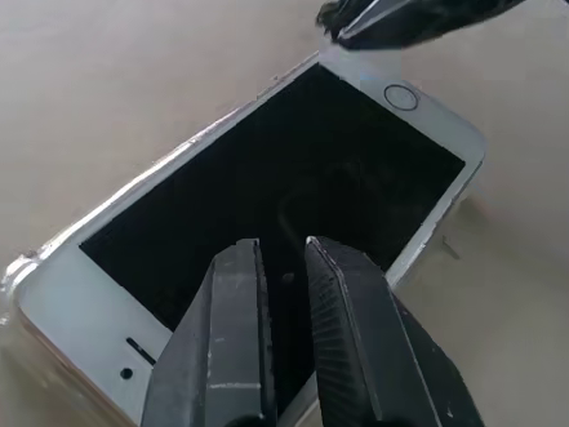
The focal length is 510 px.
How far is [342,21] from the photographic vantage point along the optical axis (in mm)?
142

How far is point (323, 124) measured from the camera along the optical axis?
14.9cm

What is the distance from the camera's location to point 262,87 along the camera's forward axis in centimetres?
15.9

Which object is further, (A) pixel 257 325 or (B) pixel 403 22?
(B) pixel 403 22

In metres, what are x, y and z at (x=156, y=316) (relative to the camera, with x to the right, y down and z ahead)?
(-0.026, 0.021, 0.101)

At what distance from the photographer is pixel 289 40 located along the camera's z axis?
180 mm

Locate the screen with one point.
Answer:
(278, 253)

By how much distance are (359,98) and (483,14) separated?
0.039 m

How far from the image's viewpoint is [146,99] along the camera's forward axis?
14.0 cm

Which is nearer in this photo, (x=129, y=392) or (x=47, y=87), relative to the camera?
(x=129, y=392)

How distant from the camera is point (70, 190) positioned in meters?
0.114

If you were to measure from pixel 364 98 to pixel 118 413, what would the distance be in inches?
4.48

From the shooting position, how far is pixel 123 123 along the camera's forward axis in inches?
5.21

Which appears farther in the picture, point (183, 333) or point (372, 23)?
point (372, 23)

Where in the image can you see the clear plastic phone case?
(9, 290)

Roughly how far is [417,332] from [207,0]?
15.1cm

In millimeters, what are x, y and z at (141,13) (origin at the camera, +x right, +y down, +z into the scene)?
(-47, -66, 166)

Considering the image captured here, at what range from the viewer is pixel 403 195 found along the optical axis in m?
0.144

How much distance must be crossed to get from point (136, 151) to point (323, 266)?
2.57 inches
